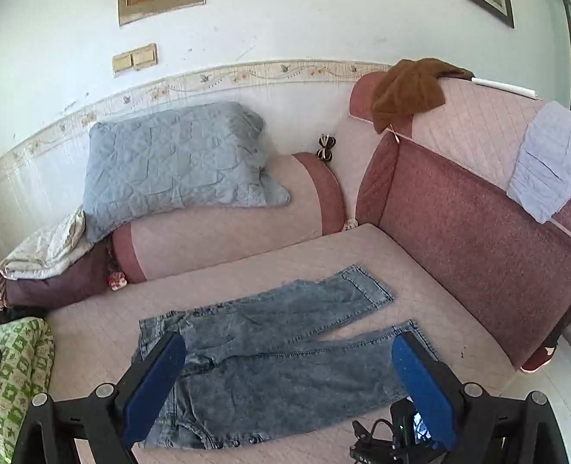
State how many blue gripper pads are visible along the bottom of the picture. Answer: two
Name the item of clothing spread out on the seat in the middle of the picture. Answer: a pair of jeans
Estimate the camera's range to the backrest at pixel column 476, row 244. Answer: 55.8 cm
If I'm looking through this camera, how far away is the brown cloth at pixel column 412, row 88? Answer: 58.8 cm
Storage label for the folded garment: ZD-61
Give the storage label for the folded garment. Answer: The storage label for the folded garment is ZD-61.
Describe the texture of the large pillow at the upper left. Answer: quilted and puckered
